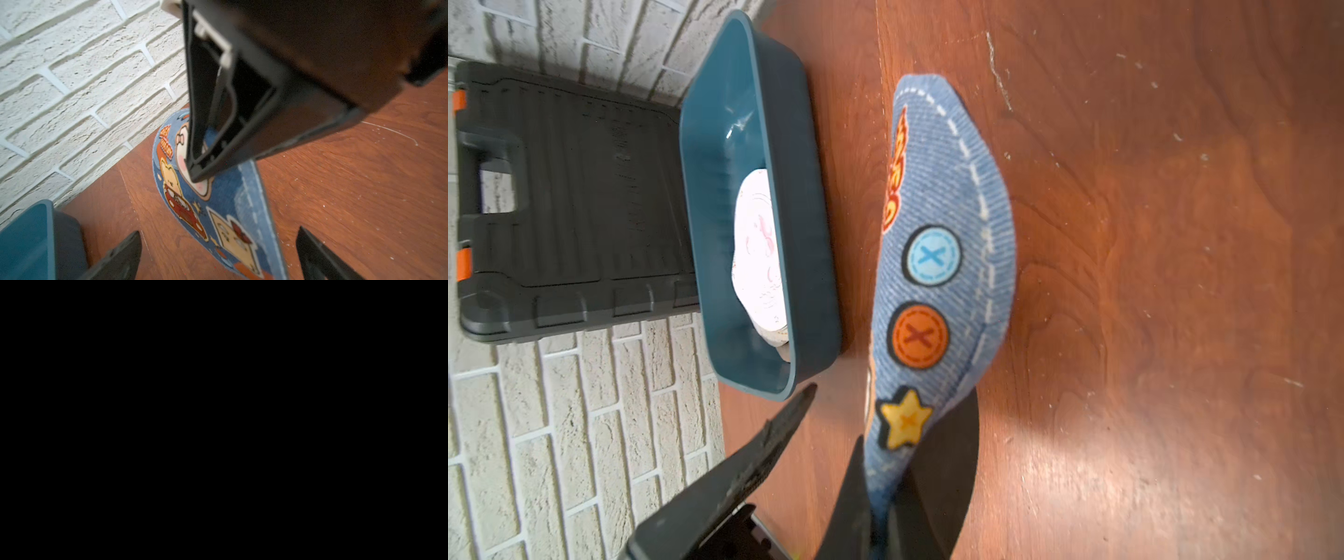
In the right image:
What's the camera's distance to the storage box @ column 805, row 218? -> Around 28.8cm.
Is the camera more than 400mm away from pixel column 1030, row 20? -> No.
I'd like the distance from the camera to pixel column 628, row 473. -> I'd estimate 61.1cm.
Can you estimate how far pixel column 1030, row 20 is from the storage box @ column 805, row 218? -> My estimate is 20.9cm.
